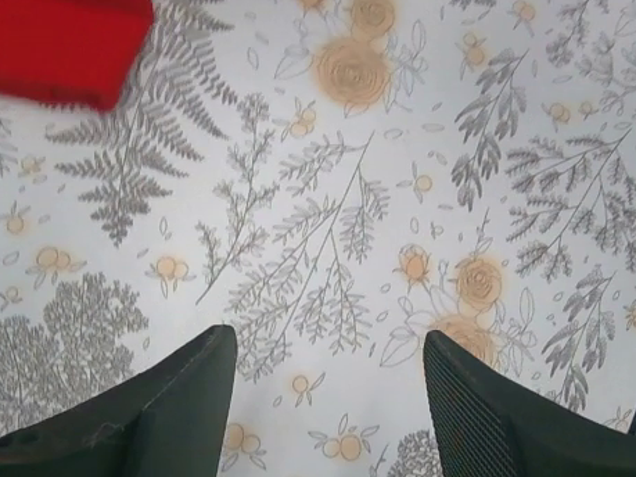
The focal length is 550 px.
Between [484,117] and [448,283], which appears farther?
[484,117]

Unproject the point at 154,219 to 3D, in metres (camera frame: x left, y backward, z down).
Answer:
(0.087, -0.291, -0.010)

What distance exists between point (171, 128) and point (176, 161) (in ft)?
0.06

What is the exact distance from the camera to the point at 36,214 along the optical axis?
285 millimetres

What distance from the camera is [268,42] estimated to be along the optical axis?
1.052 feet

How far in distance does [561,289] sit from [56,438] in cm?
29.5

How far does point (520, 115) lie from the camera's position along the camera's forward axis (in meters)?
0.33

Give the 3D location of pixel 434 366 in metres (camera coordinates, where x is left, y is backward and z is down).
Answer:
(-0.028, -0.129, 0.031)

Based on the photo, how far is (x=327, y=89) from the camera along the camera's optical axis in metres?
0.32

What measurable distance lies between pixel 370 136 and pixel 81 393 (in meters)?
0.21

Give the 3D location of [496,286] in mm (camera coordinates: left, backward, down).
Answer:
(-101, -304, 27)

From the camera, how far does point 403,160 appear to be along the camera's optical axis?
31.5 cm

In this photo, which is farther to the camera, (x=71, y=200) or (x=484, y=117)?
(x=484, y=117)

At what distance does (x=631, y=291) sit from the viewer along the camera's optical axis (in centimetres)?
31.3

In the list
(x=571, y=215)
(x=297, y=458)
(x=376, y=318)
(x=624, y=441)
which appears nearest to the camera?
(x=624, y=441)

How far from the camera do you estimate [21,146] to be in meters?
0.29

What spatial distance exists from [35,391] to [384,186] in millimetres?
211

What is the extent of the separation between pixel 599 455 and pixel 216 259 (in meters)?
0.24

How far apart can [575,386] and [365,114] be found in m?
0.20

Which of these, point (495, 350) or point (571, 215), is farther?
point (571, 215)

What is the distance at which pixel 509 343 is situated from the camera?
0.978 feet

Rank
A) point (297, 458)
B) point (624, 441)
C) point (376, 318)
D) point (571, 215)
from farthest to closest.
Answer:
1. point (571, 215)
2. point (376, 318)
3. point (297, 458)
4. point (624, 441)

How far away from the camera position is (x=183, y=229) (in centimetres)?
29.2
